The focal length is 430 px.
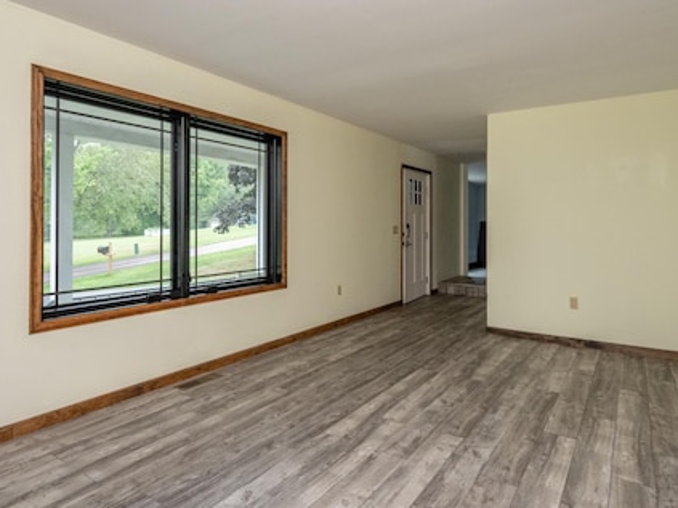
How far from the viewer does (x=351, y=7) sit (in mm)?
2306

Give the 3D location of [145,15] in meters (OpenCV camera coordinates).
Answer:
(-1.10, -1.38, 2.59)

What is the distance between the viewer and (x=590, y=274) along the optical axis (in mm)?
3980

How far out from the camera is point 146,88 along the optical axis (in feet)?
10.5

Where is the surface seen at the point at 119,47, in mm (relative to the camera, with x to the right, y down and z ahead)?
(-1432, -1380, 3012)

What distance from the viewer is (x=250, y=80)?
368cm

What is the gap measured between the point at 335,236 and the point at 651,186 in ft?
10.6

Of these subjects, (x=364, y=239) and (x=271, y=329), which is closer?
(x=271, y=329)

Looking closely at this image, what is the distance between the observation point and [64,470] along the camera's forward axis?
2.29 m

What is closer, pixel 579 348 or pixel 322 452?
pixel 322 452

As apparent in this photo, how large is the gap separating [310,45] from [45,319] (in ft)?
7.68

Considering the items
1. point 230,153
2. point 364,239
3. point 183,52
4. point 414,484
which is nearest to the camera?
point 414,484

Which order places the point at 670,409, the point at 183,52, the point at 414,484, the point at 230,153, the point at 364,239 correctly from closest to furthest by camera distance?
the point at 414,484, the point at 670,409, the point at 183,52, the point at 230,153, the point at 364,239

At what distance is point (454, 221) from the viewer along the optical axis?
7904 mm

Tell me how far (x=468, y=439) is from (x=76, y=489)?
1889 mm

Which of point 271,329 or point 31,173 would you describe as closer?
point 31,173

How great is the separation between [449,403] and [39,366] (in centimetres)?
249

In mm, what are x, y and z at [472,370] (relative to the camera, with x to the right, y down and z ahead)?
(1103, 952, 3441)

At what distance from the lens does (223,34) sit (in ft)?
9.12

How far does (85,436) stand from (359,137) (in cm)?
400

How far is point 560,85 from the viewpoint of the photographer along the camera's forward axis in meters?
3.44

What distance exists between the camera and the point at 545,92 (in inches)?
143

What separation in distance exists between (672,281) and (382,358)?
2.70 meters
